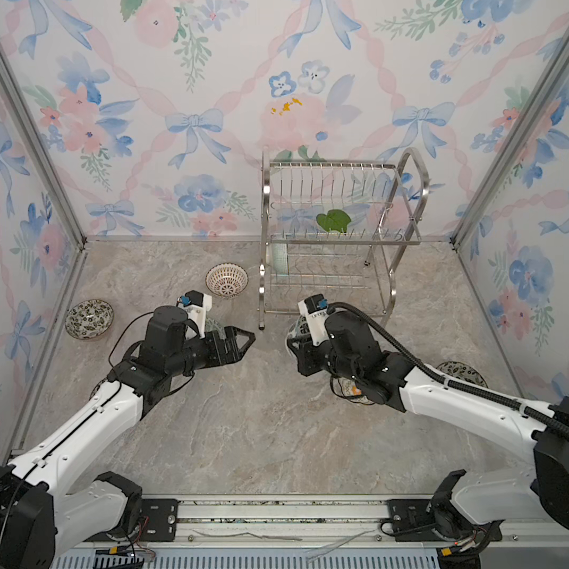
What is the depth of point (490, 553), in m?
0.729
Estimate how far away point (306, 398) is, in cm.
91.4
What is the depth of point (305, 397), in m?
0.915
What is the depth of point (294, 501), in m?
0.790
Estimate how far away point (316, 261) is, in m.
1.177
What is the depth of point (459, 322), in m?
1.048
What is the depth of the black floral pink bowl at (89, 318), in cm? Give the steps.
Real size ~ 12.2 cm
Endpoints: (71, 336), (107, 300)
Apparent size = sqrt((107 - 71)**2 + (336 - 300)**2) = 51 px
Focal length ~ 400 px
Distance from the camera = focal length * real size / apparent size = 400 * 12.2 / 51 = 95.7 cm
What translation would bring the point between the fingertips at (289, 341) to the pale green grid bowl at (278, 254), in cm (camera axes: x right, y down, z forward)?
-0.9, -19.8, 18.4
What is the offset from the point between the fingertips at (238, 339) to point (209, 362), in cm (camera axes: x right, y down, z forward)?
-5.1, 2.9, -8.7
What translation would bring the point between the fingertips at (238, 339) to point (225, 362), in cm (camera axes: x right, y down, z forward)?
-2.1, 2.7, -9.9
